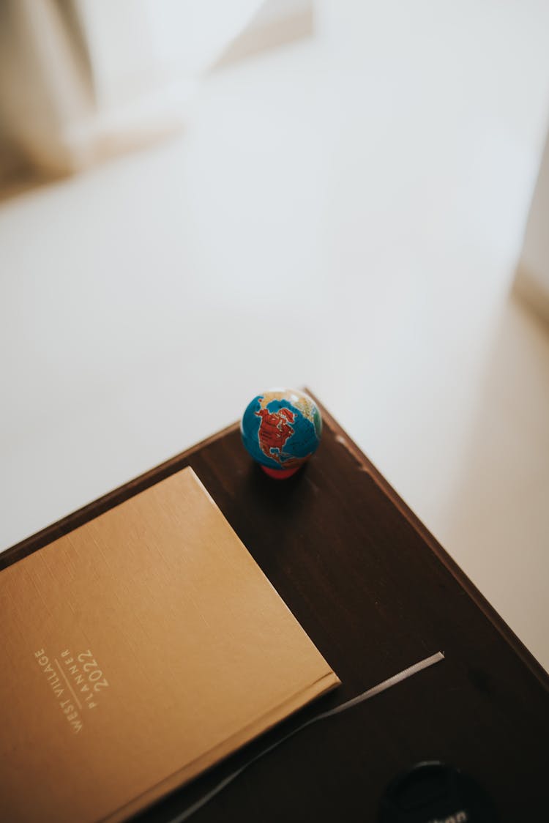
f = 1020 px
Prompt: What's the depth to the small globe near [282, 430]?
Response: about 569 mm

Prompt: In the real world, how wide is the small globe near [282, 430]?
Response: about 45 mm

